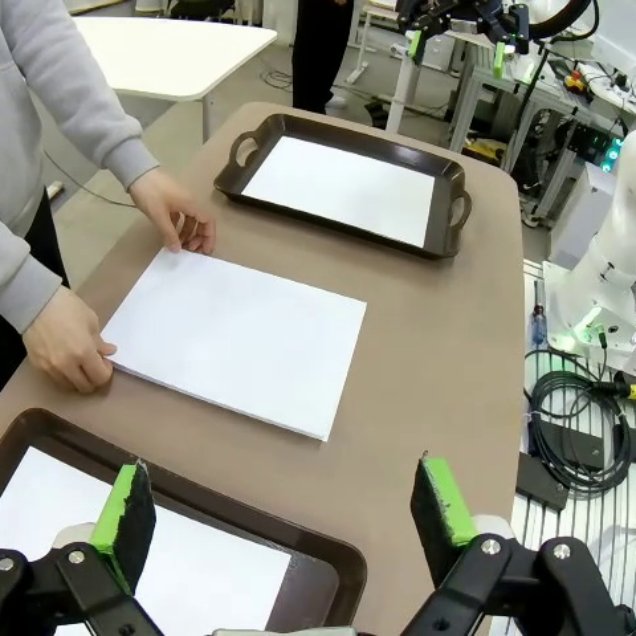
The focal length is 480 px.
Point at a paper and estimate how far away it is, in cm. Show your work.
Position in the image: (256, 343)
Endpoints: (123, 304), (346, 372)
Apparent size = √((346 - 123)² + (372 - 304)²) = 233 px
True size ≈ 29.4 cm
Depth = focal length · true size / apparent size = 480 · 29.4 / 233 = 60.6 cm
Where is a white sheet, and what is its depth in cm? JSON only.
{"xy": [210, 579], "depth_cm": 40.1}
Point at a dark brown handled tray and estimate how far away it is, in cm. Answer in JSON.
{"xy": [451, 202], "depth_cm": 77.7}
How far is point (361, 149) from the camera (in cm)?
85.1
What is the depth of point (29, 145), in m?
0.599
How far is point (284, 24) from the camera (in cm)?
328.0
